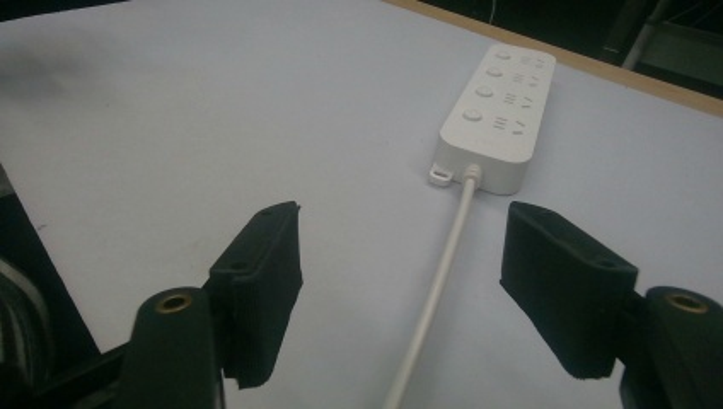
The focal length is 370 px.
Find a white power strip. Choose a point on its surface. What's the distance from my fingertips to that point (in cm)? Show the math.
Where the fingertips would meet: at (390, 225), depth ≈ 11.2 cm
White power strip: at (490, 128), depth ≈ 27.4 cm
Ahead = object depth - fingertip depth = 27.4 - 11.2 = 16.2 cm
Right of the fingertips ≈ 8.7 cm
Down from the fingertips ≈ -6.3 cm
Distance = sqrt(ahead^2 + right^2 + down^2) = sqrt(16.2^2 + 8.7^2 + (-6.3)^2) = 19.4 cm
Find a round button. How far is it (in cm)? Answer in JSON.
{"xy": [473, 115], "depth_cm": 28.3}
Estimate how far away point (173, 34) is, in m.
0.46
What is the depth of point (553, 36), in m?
1.60
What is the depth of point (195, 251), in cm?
22.5
